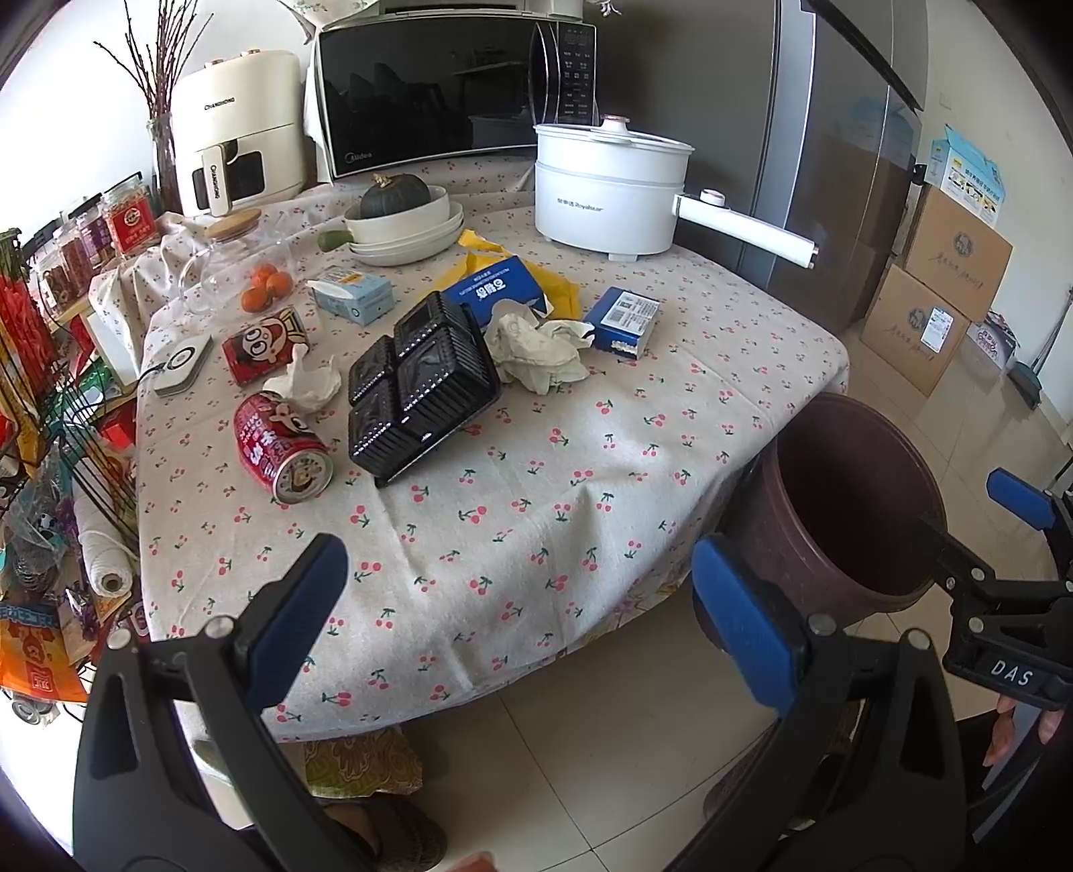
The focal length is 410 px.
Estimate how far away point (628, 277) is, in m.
0.493
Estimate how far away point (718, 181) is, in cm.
58.5
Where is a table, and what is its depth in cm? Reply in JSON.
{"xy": [537, 537], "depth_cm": 23.7}
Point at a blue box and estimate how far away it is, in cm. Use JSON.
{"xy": [624, 322], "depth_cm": 36.0}
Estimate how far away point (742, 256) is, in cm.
61.8
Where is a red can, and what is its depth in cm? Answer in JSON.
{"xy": [282, 447], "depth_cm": 23.5}
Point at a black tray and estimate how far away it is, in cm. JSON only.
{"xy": [420, 393], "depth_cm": 23.5}
